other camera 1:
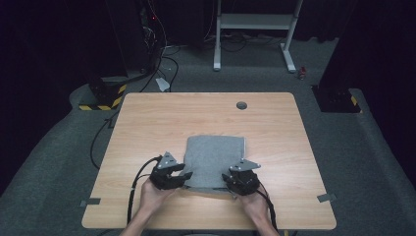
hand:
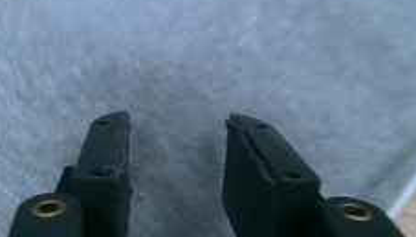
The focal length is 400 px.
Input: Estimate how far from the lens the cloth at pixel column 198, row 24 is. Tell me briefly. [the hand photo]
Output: Depth: 177mm.
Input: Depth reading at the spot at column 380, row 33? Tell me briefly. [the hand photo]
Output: 185mm.
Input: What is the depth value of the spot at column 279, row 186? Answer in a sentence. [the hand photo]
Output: That's 74mm.
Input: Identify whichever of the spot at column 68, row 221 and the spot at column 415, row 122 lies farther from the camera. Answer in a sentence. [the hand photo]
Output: The spot at column 415, row 122 is further.
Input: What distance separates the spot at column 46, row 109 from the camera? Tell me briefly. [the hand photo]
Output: Somewhere near 142mm.
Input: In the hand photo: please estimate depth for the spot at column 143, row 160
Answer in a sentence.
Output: I'd say 133mm.
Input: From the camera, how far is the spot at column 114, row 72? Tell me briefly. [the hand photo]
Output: 157mm, roughly.
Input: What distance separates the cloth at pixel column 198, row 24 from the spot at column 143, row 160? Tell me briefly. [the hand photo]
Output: Best guess: 72mm.
